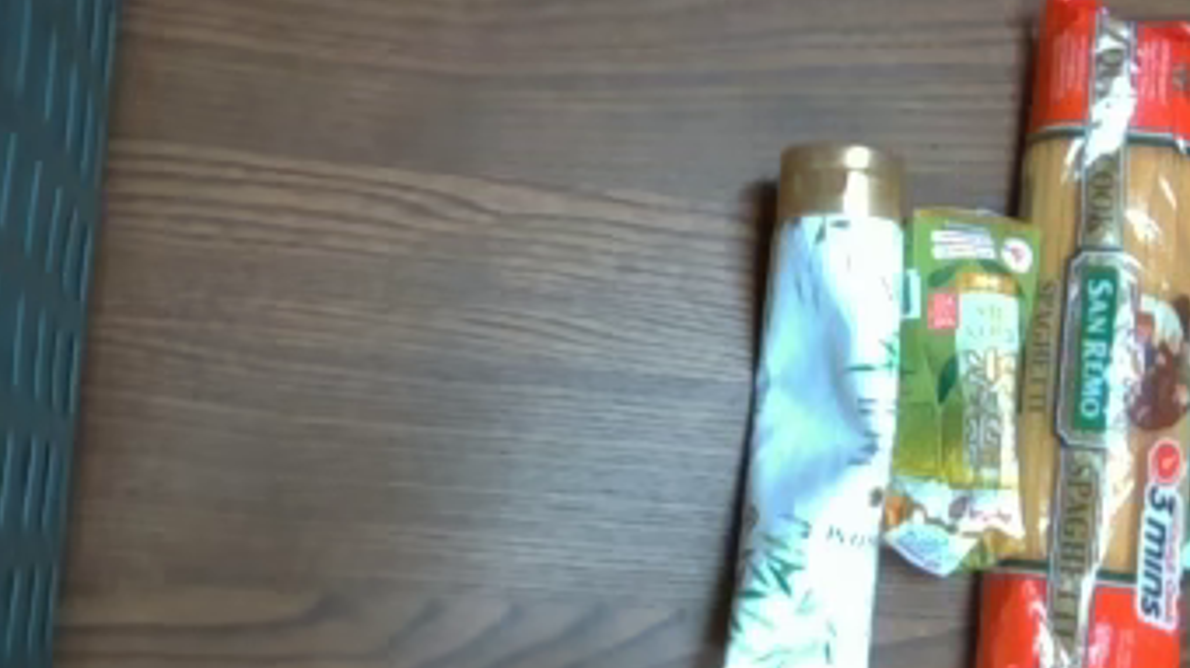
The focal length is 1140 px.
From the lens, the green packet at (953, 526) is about 428mm away.
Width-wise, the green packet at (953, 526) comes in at 43mm.
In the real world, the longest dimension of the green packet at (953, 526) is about 138mm.
